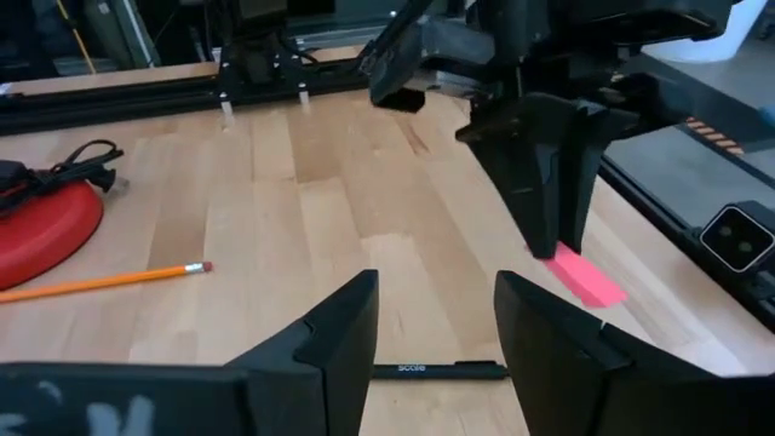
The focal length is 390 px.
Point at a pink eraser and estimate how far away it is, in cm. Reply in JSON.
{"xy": [598, 292], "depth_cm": 18.1}
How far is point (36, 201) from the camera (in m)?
0.361
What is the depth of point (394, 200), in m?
0.410
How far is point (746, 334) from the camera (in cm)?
29.8
